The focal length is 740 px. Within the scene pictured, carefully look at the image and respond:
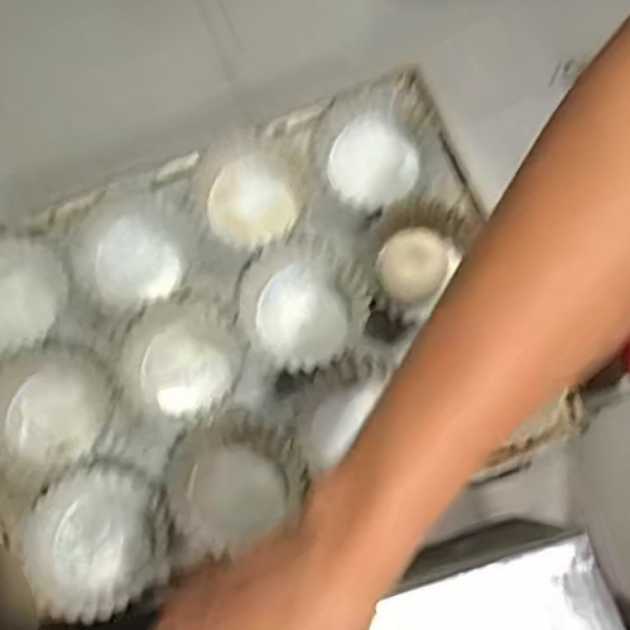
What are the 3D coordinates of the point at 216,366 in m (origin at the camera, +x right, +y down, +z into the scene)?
(-0.079, 0.042, 0.595)

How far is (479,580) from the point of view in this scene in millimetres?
428

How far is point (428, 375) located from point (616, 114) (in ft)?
0.417

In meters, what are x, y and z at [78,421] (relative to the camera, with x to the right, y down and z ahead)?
(-0.183, 0.082, 0.574)

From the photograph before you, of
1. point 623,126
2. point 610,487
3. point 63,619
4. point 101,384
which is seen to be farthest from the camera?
point 610,487

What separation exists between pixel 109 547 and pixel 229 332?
185mm

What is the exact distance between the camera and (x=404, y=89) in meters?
0.631

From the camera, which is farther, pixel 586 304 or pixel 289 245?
pixel 289 245

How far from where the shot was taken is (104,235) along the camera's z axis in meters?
0.603

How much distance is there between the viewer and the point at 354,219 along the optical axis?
23.63 inches

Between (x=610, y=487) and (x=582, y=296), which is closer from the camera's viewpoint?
(x=582, y=296)

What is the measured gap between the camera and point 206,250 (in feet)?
1.990

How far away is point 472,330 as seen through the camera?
1.038 feet

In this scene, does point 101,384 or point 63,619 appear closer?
point 63,619

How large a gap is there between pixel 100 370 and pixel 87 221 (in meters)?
0.122

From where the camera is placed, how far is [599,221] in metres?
0.297

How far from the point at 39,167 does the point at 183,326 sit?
1.475 metres

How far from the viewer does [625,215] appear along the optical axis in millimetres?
295

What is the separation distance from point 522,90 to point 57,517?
3.944 ft

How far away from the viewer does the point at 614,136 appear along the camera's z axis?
11.45 inches

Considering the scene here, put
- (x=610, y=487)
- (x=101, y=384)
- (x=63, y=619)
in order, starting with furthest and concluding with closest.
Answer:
(x=610, y=487) > (x=101, y=384) > (x=63, y=619)

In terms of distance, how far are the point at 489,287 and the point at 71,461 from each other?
0.379 m

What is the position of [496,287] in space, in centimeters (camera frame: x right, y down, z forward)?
(7.7, -1.2, 31.6)
